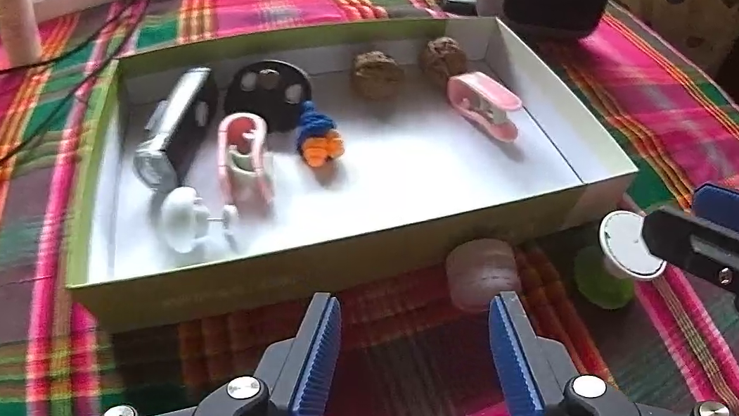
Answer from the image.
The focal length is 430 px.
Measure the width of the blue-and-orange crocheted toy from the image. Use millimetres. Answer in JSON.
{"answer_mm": 20}

